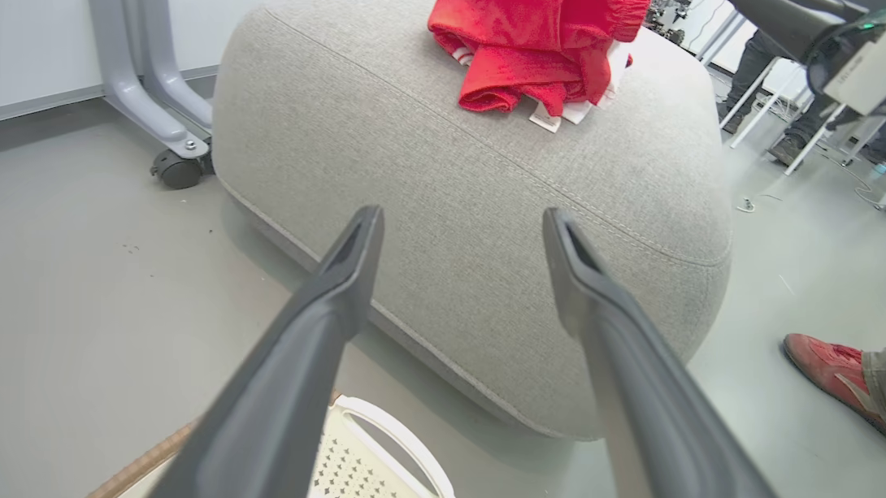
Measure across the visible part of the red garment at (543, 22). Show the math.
Actual span ≈ 17.2 cm
Endpoints: (429, 20), (640, 24)
Apparent span = √((640 - 429)² + (24 - 20)²) = 211 px
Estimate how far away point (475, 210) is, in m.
0.32
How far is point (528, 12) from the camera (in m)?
0.30
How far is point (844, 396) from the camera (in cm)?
71.4
